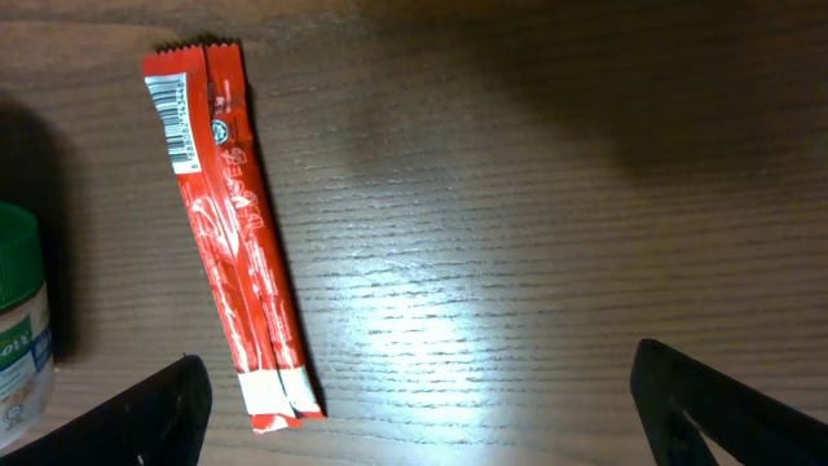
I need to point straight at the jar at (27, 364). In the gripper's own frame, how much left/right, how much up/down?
0.146 m to the left, then 0.041 m down
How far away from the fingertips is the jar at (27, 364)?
0.160 m
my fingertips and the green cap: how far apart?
0.154 m
